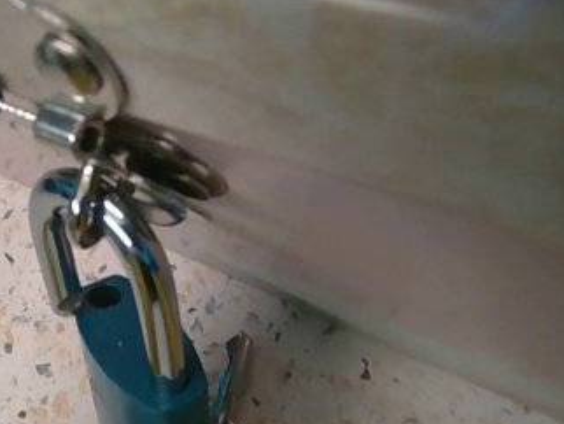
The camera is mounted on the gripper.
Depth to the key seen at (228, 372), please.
11.1 cm

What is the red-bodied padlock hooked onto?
The padlock's body is blue, not red, and it is hooked onto a piece of metal hardware.

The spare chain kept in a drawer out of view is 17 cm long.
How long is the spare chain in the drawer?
The spare chain is 17 cm long.

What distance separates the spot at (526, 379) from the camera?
8.8 cm

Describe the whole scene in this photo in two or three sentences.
A padlock with a blue body and a shiny metal shackle hangs open from some metal hardware beside a pale, smooth panel. Below is a light surface with dark and tan speckles. Part of the view is blurry.

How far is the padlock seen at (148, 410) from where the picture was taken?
7.5 cm

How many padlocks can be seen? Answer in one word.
One

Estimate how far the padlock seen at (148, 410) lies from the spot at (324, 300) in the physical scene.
3.4 cm

